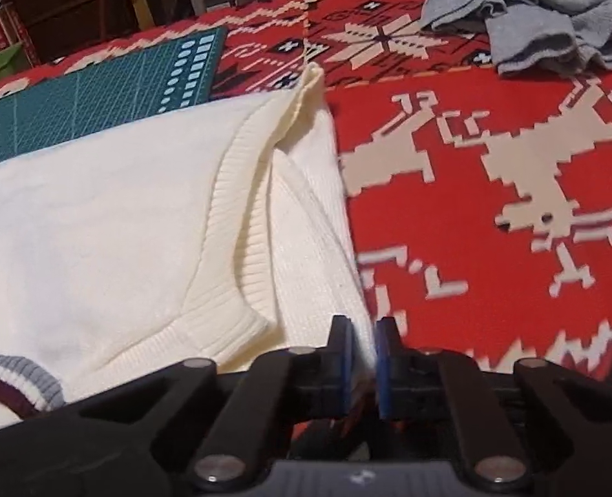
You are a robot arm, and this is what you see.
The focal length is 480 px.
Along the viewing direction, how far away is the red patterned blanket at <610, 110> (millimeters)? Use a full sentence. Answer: The estimated depth of the red patterned blanket at <610, 110> from the camera is 236 millimetres.
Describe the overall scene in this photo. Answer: A cream knitted garment with ribbed edging lies on a red cloth with a festive pattern. A green mat is behind it on the left, and a crumpled grey cloth item is at the upper right. Dark gripper jaws reach in from the bottom of the view.
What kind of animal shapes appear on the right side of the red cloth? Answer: Beige, blocky shapes that look like reindeer appear there.
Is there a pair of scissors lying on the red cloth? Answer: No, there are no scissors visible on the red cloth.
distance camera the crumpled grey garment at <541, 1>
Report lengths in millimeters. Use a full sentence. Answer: Along the camera's viewing axis, the crumpled grey garment at <541, 1> is 288 millimetres out.
